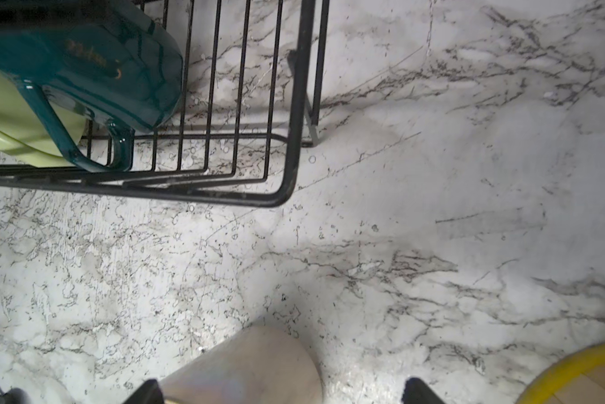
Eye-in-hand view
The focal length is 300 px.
Which horizontal direction in the frame leads the dark teal mug to the dish rack located at [223, 154]?
Answer: right
Assuming the dish rack located at [223, 154] stays put, should the dark teal mug be carried down or up in the picture to reach it?
Answer: down
